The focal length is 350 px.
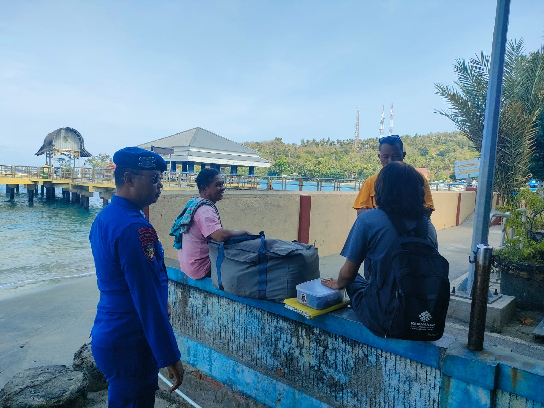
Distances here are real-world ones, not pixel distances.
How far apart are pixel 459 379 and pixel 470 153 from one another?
2982 inches

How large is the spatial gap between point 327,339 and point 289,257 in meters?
0.53

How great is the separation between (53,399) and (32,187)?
4228 cm

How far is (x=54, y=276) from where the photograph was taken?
1071 cm

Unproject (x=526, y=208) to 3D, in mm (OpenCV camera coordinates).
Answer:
(3369, 64, 4629)

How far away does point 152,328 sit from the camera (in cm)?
156

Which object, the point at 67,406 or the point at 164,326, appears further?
the point at 67,406

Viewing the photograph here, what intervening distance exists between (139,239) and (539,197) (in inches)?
192

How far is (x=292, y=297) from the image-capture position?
2244 mm

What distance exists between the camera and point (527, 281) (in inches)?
166

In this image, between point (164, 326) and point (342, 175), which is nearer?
point (164, 326)

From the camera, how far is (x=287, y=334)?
7.54ft

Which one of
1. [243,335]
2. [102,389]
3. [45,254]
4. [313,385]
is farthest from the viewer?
[45,254]

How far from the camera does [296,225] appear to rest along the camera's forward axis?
7211mm

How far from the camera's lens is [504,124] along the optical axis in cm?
743

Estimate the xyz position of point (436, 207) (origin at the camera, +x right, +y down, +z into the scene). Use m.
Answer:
(5.92, 0.11, 12.58)

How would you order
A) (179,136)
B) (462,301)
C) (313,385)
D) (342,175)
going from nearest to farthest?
1. (313,385)
2. (462,301)
3. (179,136)
4. (342,175)

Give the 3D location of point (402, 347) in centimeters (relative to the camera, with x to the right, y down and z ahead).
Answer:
(65, 72, 175)

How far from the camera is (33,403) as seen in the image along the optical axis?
8.29ft

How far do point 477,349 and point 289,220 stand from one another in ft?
17.9

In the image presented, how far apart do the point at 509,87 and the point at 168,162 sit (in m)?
25.2

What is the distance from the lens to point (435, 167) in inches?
2421

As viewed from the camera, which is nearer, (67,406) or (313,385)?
(313,385)
